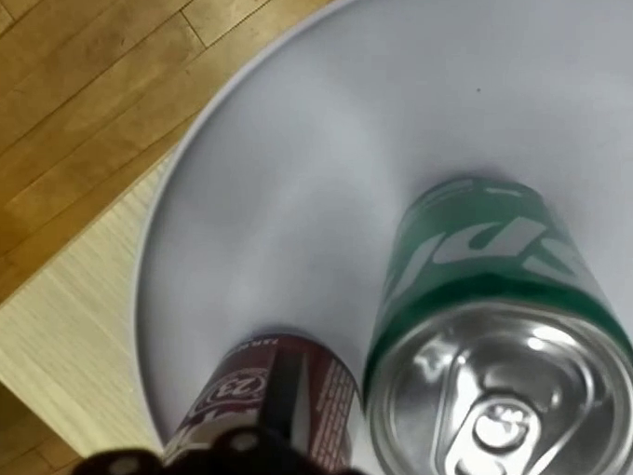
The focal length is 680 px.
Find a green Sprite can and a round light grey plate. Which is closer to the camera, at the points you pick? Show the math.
Green Sprite can: at (503, 383), depth: about 13.0 cm
Round light grey plate: at (614, 85), depth: about 20.5 cm
Comparison: 13.0 < 20.5
Closer: green Sprite can
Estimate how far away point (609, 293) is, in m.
0.231
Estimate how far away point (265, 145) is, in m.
0.218
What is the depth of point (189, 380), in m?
0.254
